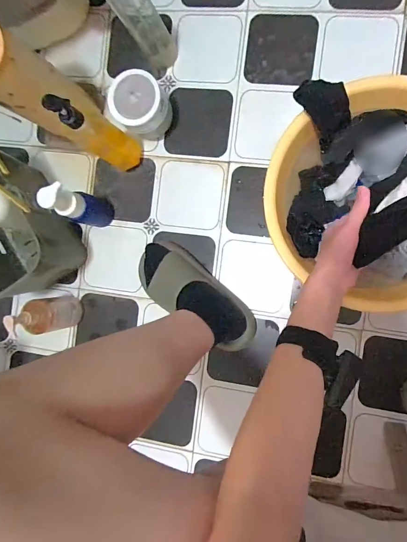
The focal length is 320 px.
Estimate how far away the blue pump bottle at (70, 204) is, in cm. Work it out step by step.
Edge pixels: (37, 192), (114, 219)
Physical span ≈ 15.5 cm
Span in pixels = sqrt((114 - 37)^2 + (219 - 192)^2) = 82 px
Depth = focal length * physical span / span in pixels = 320 * 15.5 / 82 = 60.5 cm
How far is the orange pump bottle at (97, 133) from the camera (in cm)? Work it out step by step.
Edge pixels: (41, 101), (143, 159)
Physical span ≈ 21.1 cm
Span in pixels = sqrt((143 - 41)^2 + (159 - 101)^2) = 117 px
Depth = focal length * physical span / span in pixels = 320 * 21.1 / 117 = 57.7 cm
